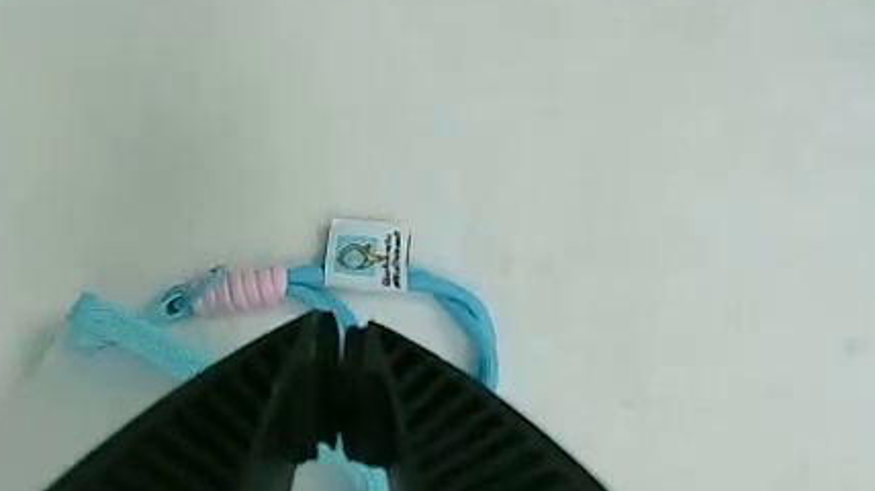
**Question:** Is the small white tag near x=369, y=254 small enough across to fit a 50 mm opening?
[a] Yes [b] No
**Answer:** [a] Yes

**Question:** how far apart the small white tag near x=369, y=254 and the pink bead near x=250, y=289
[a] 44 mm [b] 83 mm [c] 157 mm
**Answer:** [a] 44 mm

